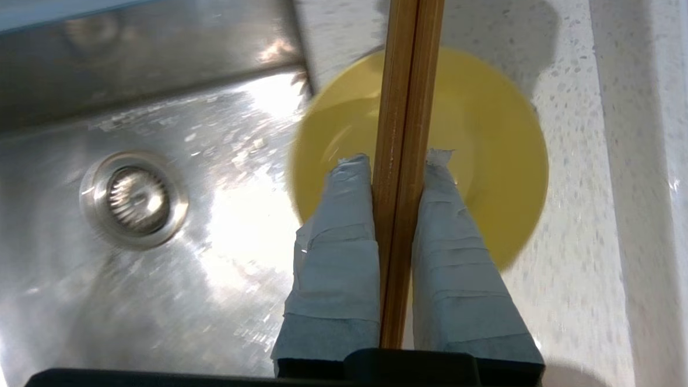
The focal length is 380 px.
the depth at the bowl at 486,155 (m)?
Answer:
0.218 meters
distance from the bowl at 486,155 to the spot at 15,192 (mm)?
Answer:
536 millimeters
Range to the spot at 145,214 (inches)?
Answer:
18.2 inches
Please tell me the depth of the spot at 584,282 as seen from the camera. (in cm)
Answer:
22.7 centimeters
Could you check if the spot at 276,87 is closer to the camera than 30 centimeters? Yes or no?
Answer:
no
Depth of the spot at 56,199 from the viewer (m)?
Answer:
0.460 meters
